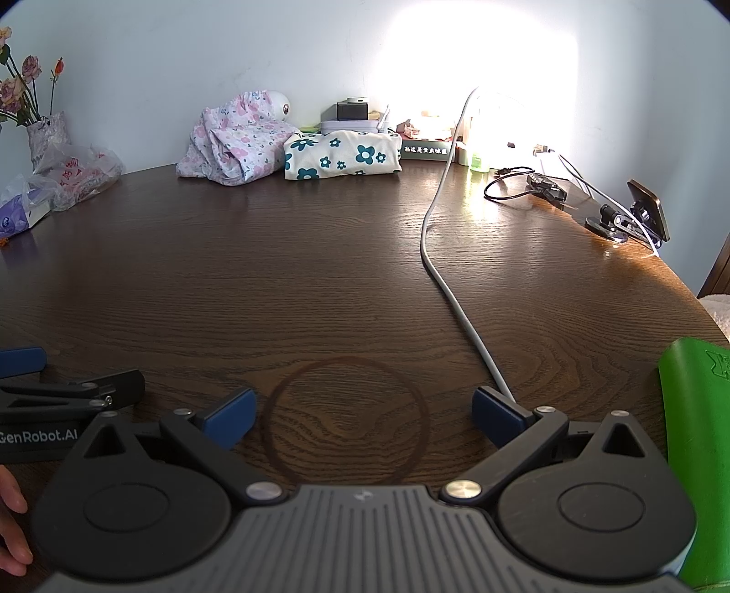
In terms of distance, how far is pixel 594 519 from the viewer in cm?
4.1

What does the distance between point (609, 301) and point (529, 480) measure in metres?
0.241

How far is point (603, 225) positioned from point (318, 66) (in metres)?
0.562

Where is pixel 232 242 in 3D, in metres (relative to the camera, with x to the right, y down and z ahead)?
(-0.126, -0.064, 0.295)

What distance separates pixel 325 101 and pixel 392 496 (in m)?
0.686

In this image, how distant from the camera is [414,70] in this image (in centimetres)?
52.0

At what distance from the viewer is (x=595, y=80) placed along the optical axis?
1.502 ft

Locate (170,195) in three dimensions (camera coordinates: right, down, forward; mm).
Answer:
(-301, -177, 435)

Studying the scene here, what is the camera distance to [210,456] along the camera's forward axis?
0.216 feet

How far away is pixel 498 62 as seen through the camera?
19.11 inches

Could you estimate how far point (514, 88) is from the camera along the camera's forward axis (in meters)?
0.512

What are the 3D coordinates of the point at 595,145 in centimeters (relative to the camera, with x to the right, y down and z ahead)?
(48.7, -35.6, 54.6)

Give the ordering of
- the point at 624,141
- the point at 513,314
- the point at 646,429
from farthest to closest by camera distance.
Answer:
the point at 624,141, the point at 513,314, the point at 646,429

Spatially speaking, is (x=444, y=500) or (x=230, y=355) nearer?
(x=444, y=500)

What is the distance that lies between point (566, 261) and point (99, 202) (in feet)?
2.405

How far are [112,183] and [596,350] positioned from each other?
88.3cm

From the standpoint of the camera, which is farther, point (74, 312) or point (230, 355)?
point (74, 312)

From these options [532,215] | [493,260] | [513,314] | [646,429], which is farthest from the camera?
[532,215]

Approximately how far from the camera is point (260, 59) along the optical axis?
0.515 meters

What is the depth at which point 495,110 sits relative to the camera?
0.543 m

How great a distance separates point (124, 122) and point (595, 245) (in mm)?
970

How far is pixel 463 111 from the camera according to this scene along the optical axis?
0.549 metres

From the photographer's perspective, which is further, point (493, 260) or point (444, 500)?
point (493, 260)
